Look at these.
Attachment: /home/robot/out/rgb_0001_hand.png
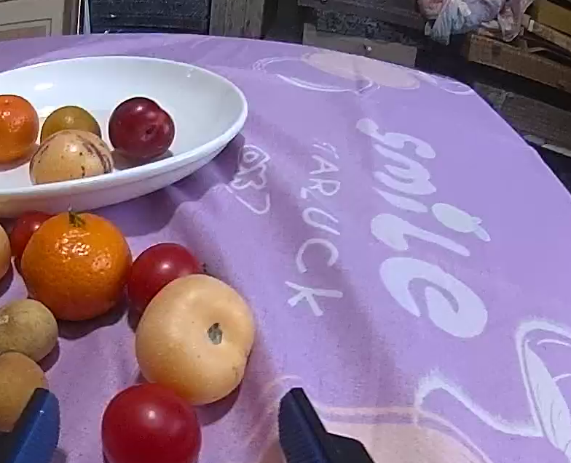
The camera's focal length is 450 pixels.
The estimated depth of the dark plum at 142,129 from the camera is 250 mm.
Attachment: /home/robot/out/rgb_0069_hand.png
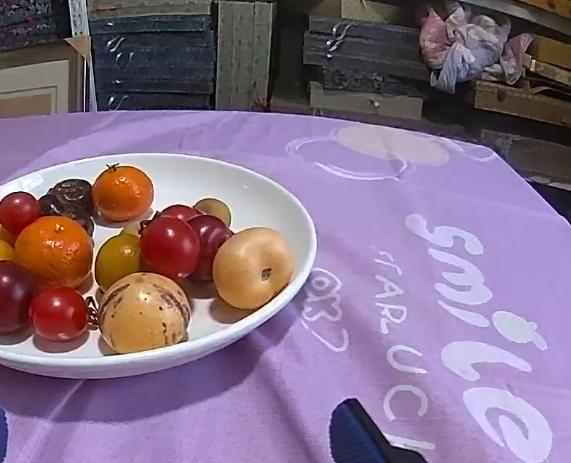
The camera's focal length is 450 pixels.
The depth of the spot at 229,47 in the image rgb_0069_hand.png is 1291 mm.
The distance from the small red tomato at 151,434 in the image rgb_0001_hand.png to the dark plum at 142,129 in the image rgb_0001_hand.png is 189 mm.
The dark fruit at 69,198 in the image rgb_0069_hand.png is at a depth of 319 mm.
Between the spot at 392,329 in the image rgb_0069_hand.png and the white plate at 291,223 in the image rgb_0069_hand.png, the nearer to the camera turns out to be the spot at 392,329 in the image rgb_0069_hand.png.
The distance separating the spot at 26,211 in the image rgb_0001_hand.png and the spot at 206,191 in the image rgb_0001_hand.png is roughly 106 mm.
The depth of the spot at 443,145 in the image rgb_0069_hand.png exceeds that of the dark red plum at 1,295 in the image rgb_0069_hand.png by 444 mm.
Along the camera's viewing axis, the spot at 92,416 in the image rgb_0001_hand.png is 136 mm out.
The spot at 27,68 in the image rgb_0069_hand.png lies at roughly 1185 mm from the camera.
